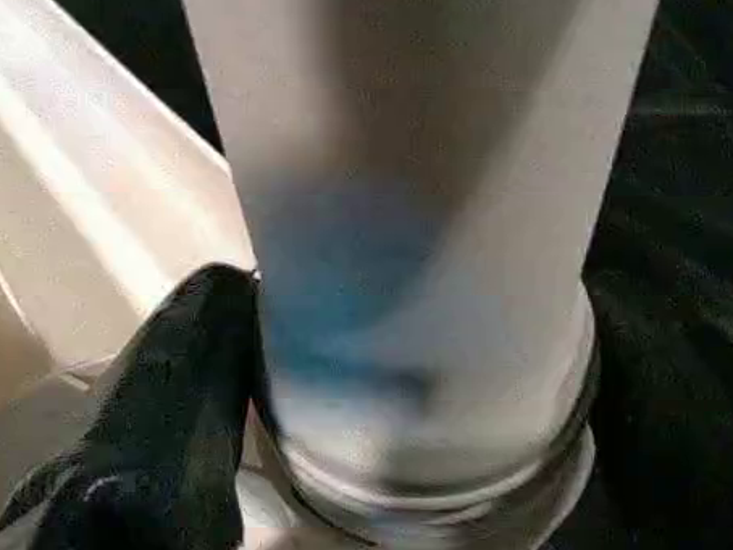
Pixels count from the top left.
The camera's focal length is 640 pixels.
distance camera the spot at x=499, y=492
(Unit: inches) 3.8 inches
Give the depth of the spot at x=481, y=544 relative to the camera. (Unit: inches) 4.0 inches
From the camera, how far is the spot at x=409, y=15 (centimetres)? 5.2 centimetres
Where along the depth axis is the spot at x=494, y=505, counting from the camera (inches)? 3.9 inches
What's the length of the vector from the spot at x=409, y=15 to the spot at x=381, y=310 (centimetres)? 3.6 centimetres
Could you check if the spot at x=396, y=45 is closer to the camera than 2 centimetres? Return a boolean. False
